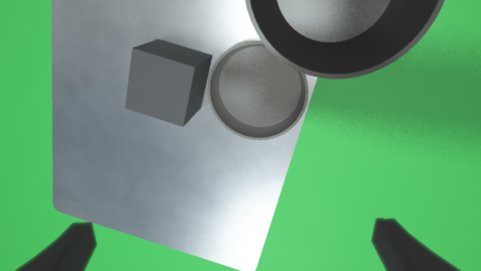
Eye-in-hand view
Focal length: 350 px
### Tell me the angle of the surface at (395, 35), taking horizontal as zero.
87 degrees

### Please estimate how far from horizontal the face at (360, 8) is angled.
0 degrees

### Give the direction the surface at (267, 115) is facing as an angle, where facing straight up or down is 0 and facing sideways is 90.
0 degrees

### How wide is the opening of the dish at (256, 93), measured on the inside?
0.08 metres

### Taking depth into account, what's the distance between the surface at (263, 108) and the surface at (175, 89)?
0.09 metres

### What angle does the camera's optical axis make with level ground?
65 degrees

